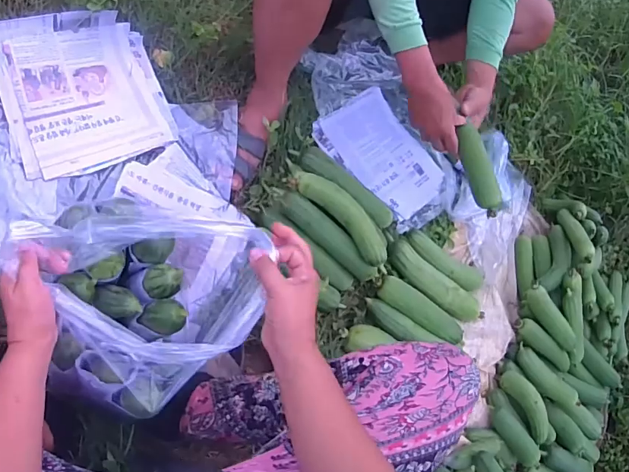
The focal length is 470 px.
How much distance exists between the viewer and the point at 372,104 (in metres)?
1.087

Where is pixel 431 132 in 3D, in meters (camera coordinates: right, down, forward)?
(0.206, -0.169, 0.768)

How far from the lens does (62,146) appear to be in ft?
2.262

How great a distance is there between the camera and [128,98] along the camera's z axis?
0.791m

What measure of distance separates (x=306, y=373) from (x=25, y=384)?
0.883 ft

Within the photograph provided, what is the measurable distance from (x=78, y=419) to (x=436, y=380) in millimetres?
478

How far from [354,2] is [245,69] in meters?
0.302

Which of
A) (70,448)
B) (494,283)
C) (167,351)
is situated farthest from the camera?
(494,283)

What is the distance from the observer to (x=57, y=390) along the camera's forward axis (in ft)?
1.831

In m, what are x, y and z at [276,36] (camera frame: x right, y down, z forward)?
(-0.053, -0.338, 0.746)

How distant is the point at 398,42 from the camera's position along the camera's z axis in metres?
0.711

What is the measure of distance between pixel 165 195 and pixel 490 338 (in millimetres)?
810

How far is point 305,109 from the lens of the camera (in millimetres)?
985

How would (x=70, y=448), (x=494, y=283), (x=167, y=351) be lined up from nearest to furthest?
(x=167, y=351), (x=70, y=448), (x=494, y=283)

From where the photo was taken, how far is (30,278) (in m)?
0.386

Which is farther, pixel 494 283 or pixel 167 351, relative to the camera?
pixel 494 283

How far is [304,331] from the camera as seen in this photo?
460mm

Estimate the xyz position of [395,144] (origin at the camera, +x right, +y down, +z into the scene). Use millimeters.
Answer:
(198, -211, 1089)

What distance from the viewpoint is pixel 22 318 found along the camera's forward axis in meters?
0.378

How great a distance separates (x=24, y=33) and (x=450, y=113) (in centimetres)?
76.2

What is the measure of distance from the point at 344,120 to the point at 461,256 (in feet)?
1.366
